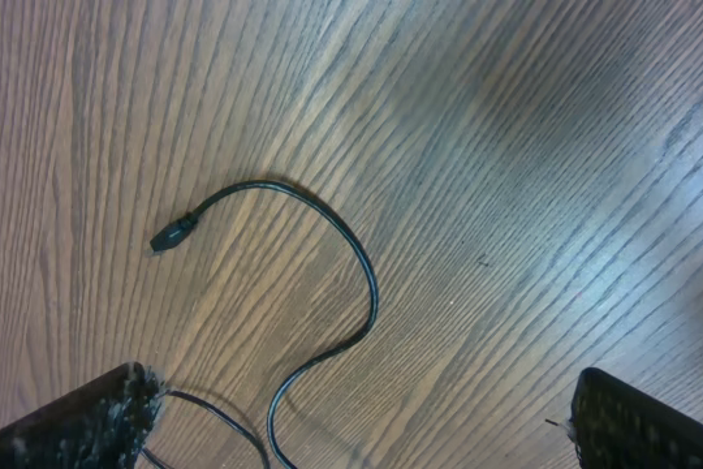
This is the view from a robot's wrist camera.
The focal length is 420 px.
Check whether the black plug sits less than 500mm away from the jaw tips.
yep

